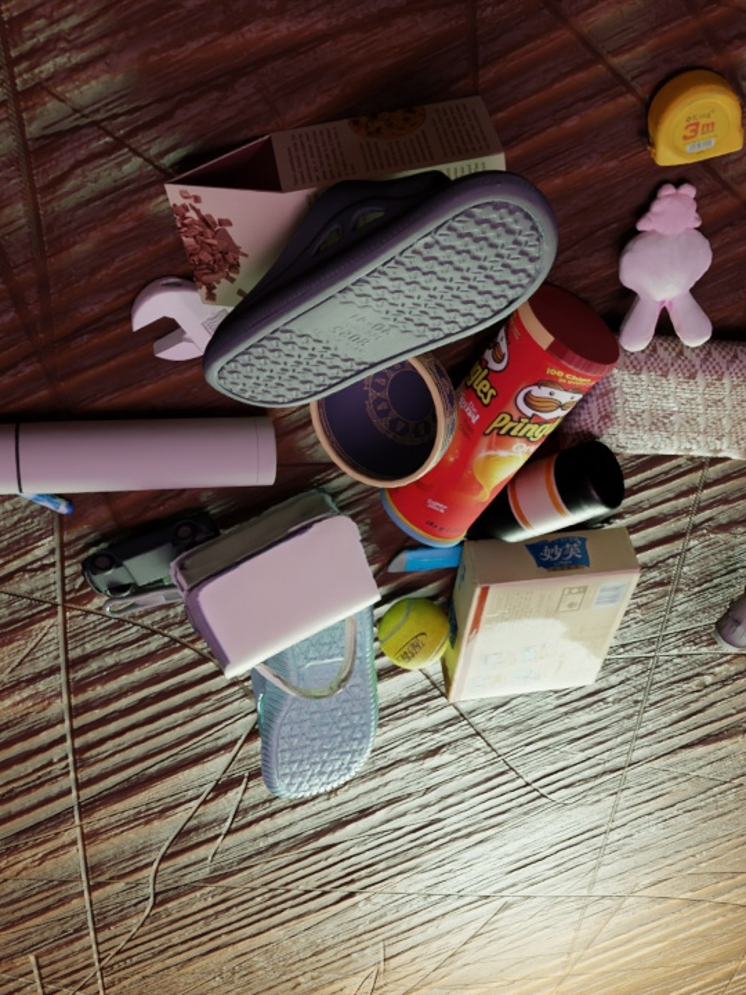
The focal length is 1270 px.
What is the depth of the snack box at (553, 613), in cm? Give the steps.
Edge pixels: (452, 589), (635, 588)
Actual size ≈ 17.2 cm
Apparent size = sqrt((635 - 452)^2 + (589 - 588)^2) = 183 px
Distance = focal length * actual size / apparent size = 1270 * 17.2 / 183 = 119.4 cm
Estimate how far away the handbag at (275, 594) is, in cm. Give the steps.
Edge pixels: (188, 620), (359, 530)
Actual size ≈ 16.2 cm
Apparent size = sqrt((359 - 188)^2 + (620 - 530)^2) = 193 px
Distance = focal length * actual size / apparent size = 1270 * 16.2 / 193 = 106.6 cm
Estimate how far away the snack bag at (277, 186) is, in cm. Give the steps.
Edge pixels: (184, 249), (483, 100)
Actual size ≈ 21.7 cm
Apparent size = sqrt((483 - 184)^2 + (249 - 100)^2) = 334 px
Distance = focal length * actual size / apparent size = 1270 * 21.7 / 334 = 82.5 cm
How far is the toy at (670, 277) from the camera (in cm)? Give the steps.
Edge pixels: (685, 183), (685, 346)
Actual size ≈ 12.1 cm
Apparent size = 346 - 183 = 163 px
Distance = focal length * actual size / apparent size = 1270 * 12.1 / 163 = 94.3 cm
